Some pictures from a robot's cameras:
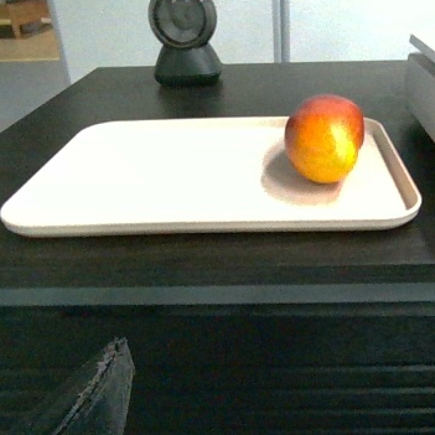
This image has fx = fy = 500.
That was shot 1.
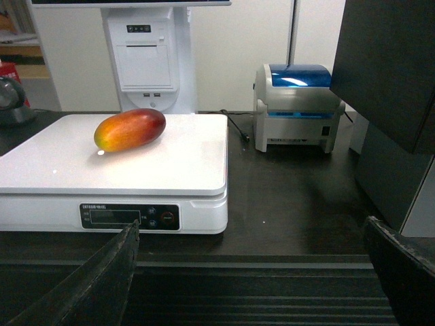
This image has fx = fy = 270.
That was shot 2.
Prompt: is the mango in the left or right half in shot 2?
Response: left

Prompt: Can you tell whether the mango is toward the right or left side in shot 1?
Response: right

